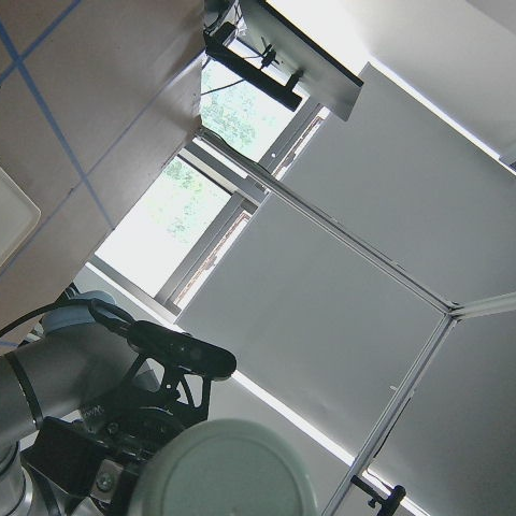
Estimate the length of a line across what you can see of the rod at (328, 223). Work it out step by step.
Actual span ≈ 90.7 cm
Edge pixels: (198, 130), (449, 311)
Span in the image = √((449 - 198)² + (311 - 130)²) = 309 px
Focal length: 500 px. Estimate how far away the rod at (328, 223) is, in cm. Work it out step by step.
Depth = focal length · actual span / span in the image = 500 · 90.7 / 309 = 146.8 cm
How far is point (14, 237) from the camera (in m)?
0.916
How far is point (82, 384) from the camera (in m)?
0.448
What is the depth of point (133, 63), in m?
0.892
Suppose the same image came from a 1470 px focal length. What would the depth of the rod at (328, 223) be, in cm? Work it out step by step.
Depth = focal length · actual span / span in the image = 1470 · 90.7 / 309 = 431.5 cm
